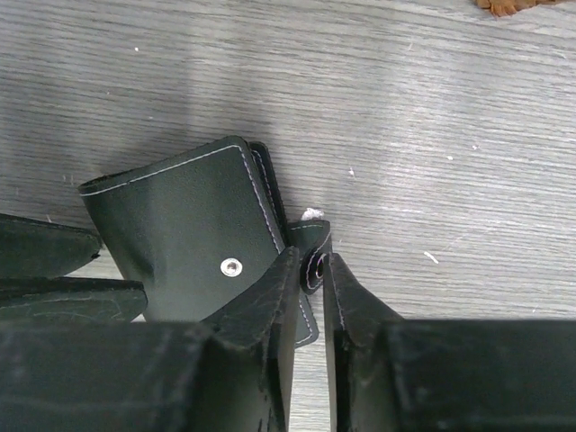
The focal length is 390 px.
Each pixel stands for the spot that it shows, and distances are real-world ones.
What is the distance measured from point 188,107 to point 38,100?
0.058 metres

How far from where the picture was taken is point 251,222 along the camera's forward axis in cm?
16.2

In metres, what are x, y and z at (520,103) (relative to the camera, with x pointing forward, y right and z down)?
(0.161, 0.102, -0.049)

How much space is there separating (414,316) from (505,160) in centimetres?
9.2

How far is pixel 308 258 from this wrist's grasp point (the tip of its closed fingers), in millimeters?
27

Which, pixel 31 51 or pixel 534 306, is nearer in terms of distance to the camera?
pixel 31 51

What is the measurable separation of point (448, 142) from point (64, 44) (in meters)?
0.160

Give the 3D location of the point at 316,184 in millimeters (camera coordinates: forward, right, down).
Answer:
(175, 13, -14)

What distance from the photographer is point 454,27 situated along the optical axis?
150 mm

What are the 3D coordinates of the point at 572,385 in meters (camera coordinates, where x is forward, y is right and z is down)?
(0.029, 0.023, 0.014)

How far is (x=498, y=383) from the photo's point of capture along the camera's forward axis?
0.030m

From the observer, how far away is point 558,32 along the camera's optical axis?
0.150m

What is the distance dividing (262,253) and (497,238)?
0.117m

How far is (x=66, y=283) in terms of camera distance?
5.26 inches

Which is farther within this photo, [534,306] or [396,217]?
[534,306]

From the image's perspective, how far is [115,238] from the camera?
0.165m

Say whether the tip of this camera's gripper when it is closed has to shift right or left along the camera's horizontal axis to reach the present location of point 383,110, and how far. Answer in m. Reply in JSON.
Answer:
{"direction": "right", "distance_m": 0.032}

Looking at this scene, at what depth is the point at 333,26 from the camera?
5.92 inches

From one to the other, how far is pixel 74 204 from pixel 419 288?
0.554ft

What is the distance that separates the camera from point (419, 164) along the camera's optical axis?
172 mm

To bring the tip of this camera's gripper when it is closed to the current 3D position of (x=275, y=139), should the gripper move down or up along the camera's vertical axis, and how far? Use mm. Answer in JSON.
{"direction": "up", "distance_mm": 50}

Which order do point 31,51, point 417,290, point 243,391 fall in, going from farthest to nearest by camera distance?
point 417,290, point 31,51, point 243,391

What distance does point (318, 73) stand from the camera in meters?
0.157

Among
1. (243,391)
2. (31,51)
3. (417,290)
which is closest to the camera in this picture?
(243,391)

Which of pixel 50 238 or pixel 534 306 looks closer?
pixel 50 238

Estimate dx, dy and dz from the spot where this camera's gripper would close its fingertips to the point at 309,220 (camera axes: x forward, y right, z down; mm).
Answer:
(32, 1, -16)
